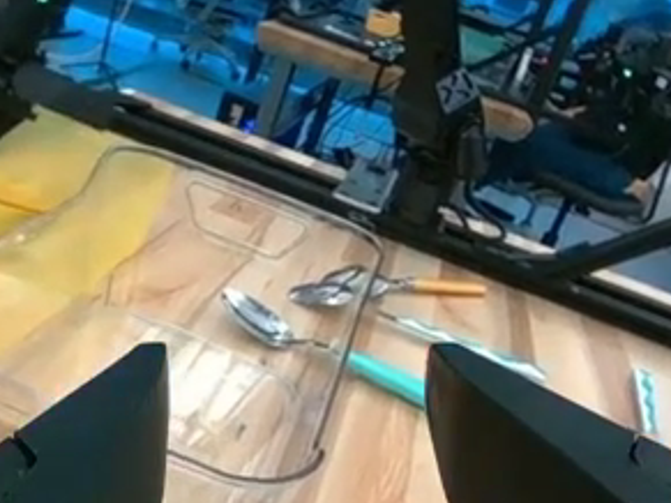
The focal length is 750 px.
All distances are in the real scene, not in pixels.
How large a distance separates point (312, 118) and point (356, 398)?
2.06 meters

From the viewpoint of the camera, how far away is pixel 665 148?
2170 millimetres

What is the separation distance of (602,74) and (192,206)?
1.88 m

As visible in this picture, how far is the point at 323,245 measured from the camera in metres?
0.68

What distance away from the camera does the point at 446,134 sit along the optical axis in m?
0.73

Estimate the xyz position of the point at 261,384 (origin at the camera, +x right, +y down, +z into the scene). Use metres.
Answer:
(-0.045, 0.079, 0.446)

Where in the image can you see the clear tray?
(176,324)

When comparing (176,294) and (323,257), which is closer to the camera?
(176,294)

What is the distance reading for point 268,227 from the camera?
675mm

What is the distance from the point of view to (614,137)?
2.23m

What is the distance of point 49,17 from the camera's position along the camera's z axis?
40.5 cm

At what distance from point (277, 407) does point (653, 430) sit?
0.29 m

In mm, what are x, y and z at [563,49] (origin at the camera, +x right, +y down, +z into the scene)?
(693, -624, 2423)

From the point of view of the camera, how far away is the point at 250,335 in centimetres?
49.1

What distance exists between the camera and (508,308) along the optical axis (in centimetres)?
70.4

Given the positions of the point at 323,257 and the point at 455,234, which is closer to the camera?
the point at 323,257

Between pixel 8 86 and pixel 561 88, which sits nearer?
pixel 8 86

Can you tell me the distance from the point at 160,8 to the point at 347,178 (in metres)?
3.40
